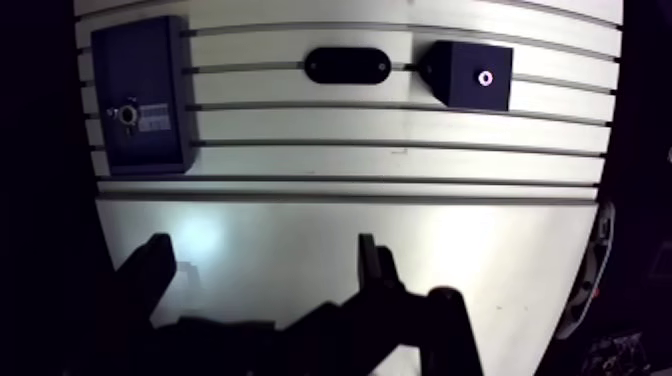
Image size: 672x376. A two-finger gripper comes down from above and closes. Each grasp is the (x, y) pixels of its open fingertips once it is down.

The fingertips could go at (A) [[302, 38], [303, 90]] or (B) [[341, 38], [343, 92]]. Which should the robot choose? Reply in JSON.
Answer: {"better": "B", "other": "slips"}

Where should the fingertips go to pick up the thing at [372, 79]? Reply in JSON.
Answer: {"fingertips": [[346, 91], [347, 38]]}

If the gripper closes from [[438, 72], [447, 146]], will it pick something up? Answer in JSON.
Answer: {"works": false, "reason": "finger_hits_object"}

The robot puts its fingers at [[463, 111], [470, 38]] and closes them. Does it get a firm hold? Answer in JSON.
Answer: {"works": true}

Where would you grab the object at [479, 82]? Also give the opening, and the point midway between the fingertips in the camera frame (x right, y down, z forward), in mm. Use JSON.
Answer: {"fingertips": [[460, 111], [478, 38]], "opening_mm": 90, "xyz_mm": [158, -142, 404]}

